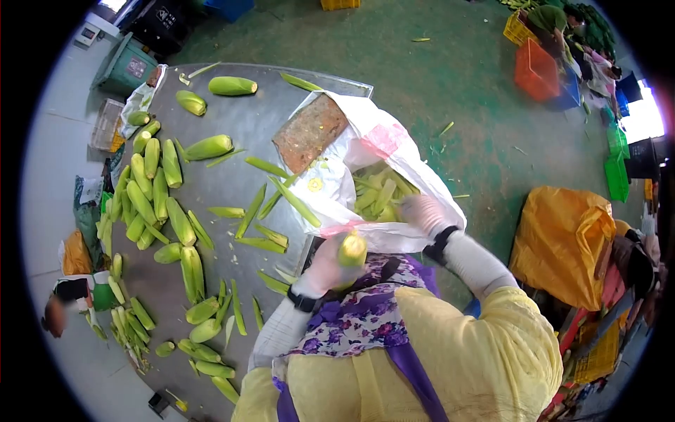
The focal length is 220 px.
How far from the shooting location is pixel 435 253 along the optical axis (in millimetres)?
490

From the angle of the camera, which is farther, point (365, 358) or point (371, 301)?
point (371, 301)

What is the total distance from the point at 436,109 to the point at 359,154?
0.976 m

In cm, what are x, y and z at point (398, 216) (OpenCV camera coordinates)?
(21.5, 1.1, 85.6)

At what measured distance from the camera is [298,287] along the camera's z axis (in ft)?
1.246

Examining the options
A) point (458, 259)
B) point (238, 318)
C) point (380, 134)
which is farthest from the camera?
point (238, 318)

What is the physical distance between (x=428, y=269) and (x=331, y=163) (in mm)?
401

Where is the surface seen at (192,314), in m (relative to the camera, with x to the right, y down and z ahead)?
(-0.535, 0.349, 0.548)

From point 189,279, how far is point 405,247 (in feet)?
2.357

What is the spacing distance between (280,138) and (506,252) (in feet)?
5.142

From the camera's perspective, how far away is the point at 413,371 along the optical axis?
17.2cm

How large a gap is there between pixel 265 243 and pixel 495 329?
0.566m

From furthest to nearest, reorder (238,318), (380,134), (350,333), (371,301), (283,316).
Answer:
(238,318), (380,134), (283,316), (371,301), (350,333)

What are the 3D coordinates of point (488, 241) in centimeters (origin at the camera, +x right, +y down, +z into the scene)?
(97.8, 18.8, 123.5)

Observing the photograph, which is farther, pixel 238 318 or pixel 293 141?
pixel 238 318

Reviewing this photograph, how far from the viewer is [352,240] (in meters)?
0.378

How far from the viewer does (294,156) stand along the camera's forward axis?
53.6cm

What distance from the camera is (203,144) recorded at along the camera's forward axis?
54.5 centimetres

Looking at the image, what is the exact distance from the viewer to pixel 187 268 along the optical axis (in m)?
0.553

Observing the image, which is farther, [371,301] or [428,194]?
[428,194]

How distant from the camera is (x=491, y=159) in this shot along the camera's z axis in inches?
48.21

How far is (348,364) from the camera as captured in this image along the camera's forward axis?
21.0cm

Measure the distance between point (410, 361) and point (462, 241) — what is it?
1.036 feet
